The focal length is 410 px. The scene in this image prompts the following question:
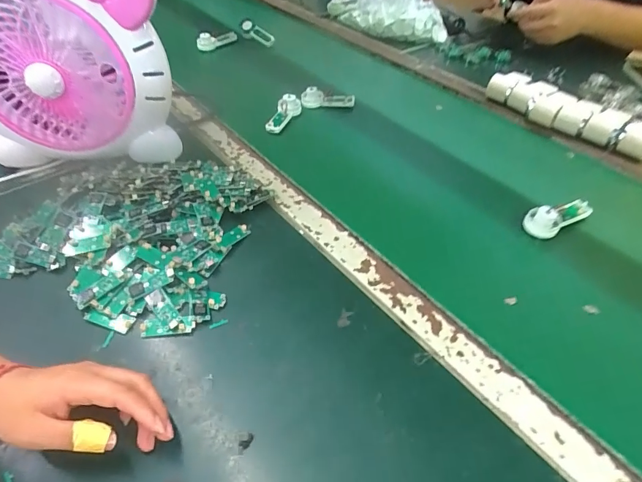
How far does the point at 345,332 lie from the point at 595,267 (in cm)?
30.4

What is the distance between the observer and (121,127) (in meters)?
0.542

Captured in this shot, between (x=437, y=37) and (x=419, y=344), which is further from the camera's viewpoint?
(x=437, y=37)

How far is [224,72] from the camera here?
89.9 cm

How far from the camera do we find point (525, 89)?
0.713 metres

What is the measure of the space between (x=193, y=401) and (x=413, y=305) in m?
0.230

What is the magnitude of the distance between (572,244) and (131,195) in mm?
541

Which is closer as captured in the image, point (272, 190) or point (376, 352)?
point (376, 352)

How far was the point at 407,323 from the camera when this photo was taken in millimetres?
407

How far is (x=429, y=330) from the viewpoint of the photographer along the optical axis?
1.312 ft

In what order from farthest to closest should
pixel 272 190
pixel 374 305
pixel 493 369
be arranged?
pixel 272 190 > pixel 374 305 > pixel 493 369

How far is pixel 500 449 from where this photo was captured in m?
0.322

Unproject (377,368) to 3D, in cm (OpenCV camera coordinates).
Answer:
(5.1, 11.6, 37.1)

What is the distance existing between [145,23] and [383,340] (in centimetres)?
45.0

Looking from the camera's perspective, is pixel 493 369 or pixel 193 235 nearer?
pixel 493 369

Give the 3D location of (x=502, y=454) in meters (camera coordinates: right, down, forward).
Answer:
(0.143, 0.168, 0.319)

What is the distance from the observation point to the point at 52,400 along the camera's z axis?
0.292 metres

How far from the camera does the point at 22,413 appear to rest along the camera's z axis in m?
0.287

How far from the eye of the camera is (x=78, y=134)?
1.787ft

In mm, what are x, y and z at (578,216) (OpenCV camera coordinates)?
(329, -32, 519)

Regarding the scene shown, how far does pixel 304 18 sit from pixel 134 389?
43.34 inches

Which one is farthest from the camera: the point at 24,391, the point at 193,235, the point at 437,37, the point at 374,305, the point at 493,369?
the point at 437,37

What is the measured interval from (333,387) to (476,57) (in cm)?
79.6
